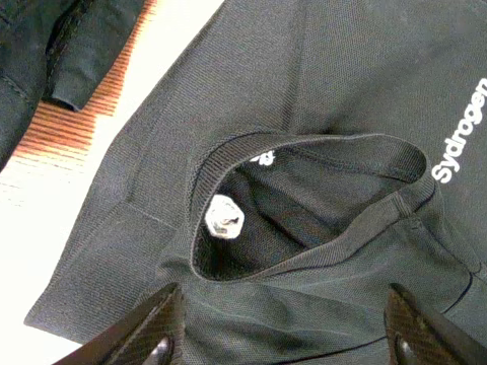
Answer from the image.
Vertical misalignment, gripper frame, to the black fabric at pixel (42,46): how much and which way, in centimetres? up by 6.4
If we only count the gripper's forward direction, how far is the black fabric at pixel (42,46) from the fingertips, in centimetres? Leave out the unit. 7.0
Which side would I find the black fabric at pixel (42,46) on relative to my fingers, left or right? left
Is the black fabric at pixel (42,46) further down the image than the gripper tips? no
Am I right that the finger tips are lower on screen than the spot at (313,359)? no
